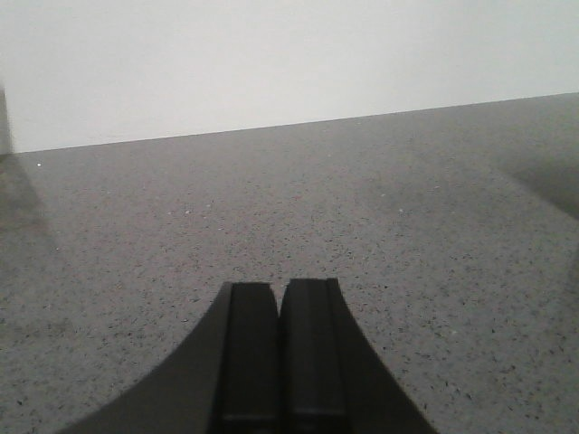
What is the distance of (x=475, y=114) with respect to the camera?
0.631m

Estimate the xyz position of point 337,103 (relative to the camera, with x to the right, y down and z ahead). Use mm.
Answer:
(90, -143, 666)

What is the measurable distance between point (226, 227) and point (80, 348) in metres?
0.156

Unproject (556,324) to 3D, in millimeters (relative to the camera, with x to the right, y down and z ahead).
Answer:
(157, 70, 252)

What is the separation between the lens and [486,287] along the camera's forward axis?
0.286 m

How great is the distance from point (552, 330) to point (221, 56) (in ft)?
1.702

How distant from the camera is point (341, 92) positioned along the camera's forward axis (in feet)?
2.164

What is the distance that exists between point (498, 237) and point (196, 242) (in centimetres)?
23.4

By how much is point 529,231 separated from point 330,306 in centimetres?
30.3

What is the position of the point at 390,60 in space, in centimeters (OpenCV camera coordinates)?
(16.3, -20.1, 64.6)

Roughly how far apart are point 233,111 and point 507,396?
0.528m

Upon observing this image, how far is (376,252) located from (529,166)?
23.1 centimetres

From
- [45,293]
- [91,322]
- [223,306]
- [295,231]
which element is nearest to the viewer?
[223,306]

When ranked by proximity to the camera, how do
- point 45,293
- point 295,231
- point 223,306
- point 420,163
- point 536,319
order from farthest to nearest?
point 420,163, point 295,231, point 45,293, point 536,319, point 223,306

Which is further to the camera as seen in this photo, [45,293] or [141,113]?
[141,113]

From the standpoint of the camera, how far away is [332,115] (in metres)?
0.671

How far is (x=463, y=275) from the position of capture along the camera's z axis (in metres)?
0.300

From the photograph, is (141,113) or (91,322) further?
(141,113)

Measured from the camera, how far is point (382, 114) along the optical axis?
675mm

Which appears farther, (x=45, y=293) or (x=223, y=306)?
(x=45, y=293)

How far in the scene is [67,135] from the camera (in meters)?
0.650

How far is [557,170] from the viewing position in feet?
1.450

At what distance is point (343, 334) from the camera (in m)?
0.091
